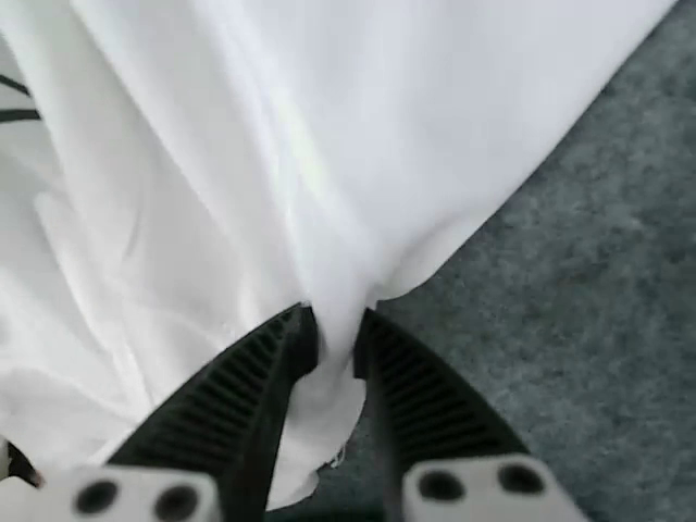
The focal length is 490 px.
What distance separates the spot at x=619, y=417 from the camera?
Around 0.169 m

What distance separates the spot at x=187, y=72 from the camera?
Around 0.118 m

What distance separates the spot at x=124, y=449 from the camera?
Around 0.084 m

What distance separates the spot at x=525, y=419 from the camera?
Around 0.172 m

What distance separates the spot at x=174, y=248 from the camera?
Around 0.143 m

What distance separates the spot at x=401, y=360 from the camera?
Around 0.109 m

